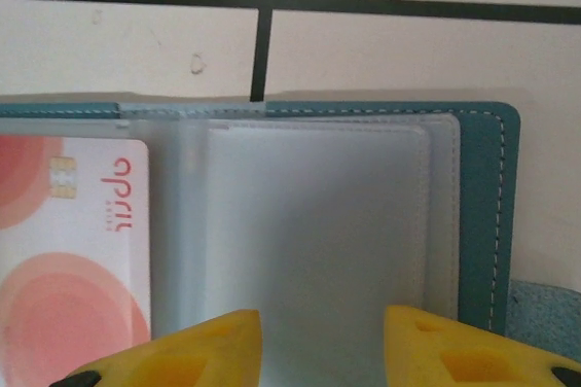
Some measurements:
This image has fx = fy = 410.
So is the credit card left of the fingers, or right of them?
Left.
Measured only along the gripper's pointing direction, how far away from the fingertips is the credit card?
0.8 in.
